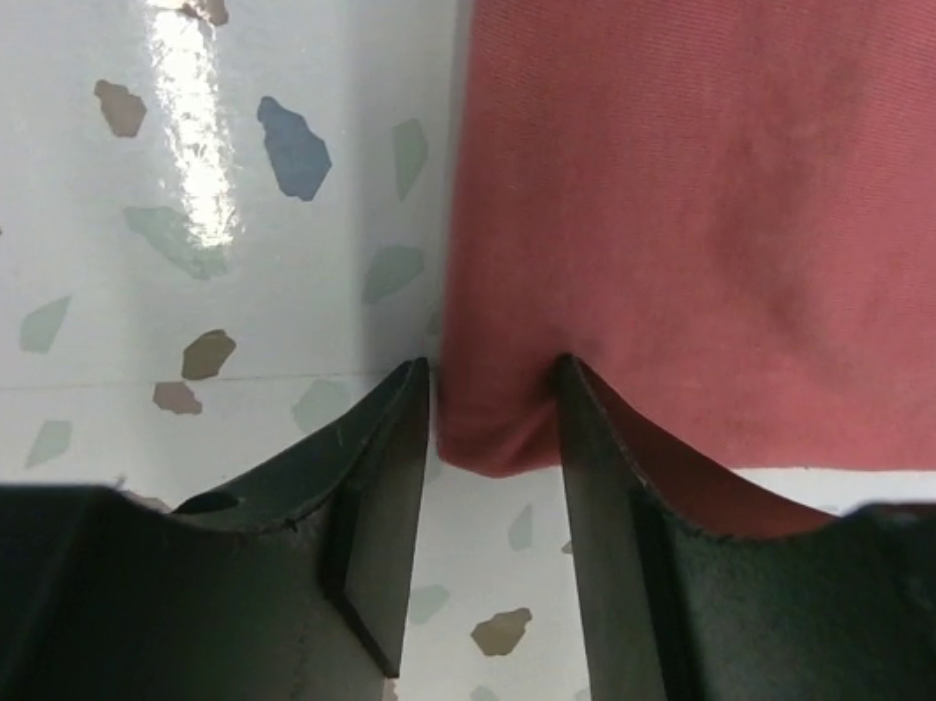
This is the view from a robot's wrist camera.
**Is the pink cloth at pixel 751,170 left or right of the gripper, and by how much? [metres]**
0.053 metres to the right

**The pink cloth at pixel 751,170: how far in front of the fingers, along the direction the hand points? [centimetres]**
roughly 2.5 centimetres

